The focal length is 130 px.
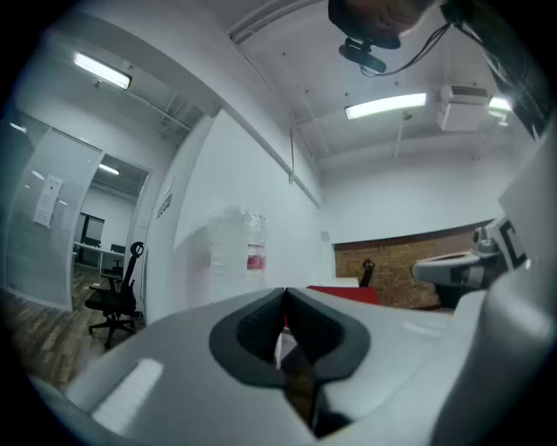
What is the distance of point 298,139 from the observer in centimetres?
176.9

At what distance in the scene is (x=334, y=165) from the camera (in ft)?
7.972

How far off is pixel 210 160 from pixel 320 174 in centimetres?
239.9

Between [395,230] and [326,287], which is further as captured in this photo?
[395,230]

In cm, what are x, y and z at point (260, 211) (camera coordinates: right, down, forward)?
(-15.2, -8.4, 95.4)

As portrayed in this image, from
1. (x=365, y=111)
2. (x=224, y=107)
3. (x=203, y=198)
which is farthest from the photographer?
(x=365, y=111)

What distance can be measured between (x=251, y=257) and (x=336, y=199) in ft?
7.561

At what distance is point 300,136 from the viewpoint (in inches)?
72.11

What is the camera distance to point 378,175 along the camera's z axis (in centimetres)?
204.9

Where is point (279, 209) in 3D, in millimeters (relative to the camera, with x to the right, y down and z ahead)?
(-13, -120, 1190)

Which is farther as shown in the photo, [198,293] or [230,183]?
[230,183]

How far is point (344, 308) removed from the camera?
63 millimetres

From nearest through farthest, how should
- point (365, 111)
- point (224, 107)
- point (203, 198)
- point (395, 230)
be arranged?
point (203, 198), point (224, 107), point (365, 111), point (395, 230)

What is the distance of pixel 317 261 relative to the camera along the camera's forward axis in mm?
1931

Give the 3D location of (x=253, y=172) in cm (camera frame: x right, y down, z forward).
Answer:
(-20.6, -37.2, 93.4)

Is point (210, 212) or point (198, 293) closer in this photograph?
point (198, 293)

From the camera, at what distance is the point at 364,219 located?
207.7 centimetres

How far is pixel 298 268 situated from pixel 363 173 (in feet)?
7.063

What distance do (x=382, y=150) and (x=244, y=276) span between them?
9.425 feet

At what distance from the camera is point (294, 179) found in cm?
154.5

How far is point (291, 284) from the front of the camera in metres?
1.206

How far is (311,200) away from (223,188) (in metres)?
1.570

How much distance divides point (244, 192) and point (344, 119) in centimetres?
188.9
